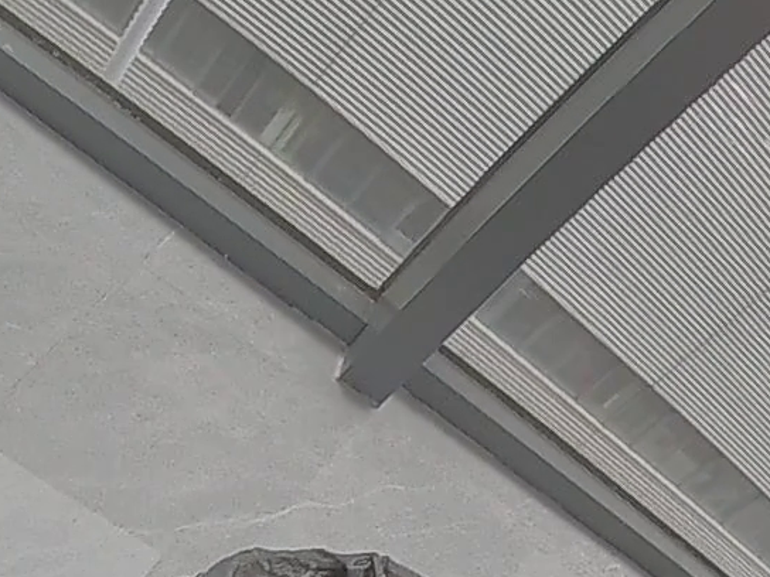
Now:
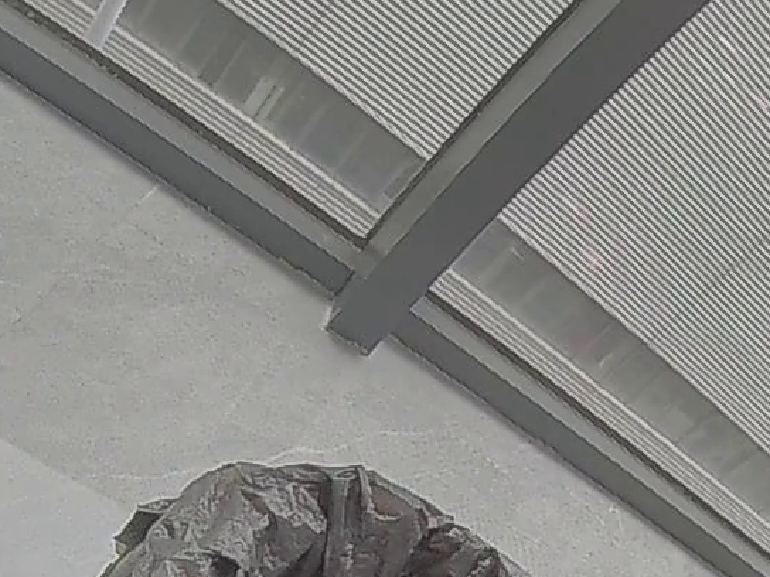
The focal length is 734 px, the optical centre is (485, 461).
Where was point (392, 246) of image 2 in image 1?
[407, 300]
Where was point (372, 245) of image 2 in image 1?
[386, 297]
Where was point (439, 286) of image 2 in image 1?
[452, 339]
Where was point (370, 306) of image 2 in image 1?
[382, 359]
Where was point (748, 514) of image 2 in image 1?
[749, 571]
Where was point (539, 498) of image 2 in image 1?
[543, 554]
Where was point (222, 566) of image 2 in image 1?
out of view
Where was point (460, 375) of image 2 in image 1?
[468, 429]
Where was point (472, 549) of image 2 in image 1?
out of view
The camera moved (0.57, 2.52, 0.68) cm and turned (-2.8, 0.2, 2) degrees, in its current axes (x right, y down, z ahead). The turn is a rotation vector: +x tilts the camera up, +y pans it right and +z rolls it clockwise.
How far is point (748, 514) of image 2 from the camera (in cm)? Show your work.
Match in image 1: (749, 571)
Lens distortion: too large to triangulate
Depth by eye ≈ 127.5 cm
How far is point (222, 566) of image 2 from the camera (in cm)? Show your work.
Match in image 1: out of view, so can't triangulate
Depth by eye ≈ 25.1 cm
